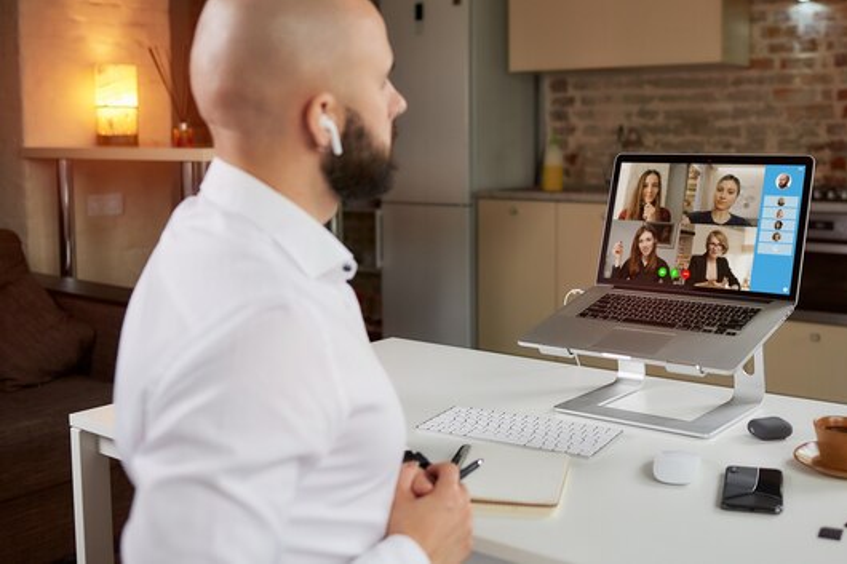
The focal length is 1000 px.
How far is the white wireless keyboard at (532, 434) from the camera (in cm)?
169.6
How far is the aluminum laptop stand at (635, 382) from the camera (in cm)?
185.4
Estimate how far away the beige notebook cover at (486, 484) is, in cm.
147.3
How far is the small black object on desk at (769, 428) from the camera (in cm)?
169.5
